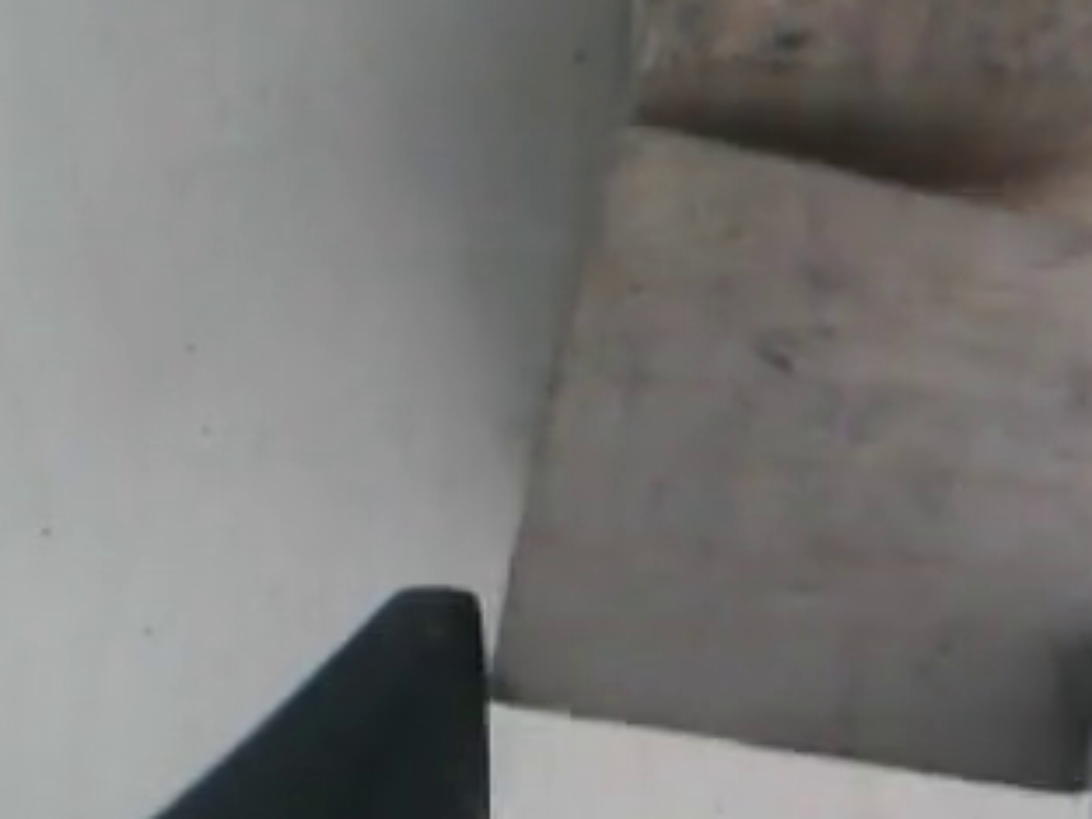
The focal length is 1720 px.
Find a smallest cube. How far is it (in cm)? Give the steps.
Pixel: (831, 519)
Endpoints: (787, 747), (877, 187)
Apparent size = √((877 − 787)² + (747 − 187)²) = 567 px
Real size ≈ 3.6 cm
Depth = focal length × real size / apparent size = 1720 × 3.6 / 567 = 10.9 cm
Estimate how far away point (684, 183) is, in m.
0.114
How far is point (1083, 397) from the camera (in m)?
0.114
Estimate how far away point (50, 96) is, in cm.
15.5
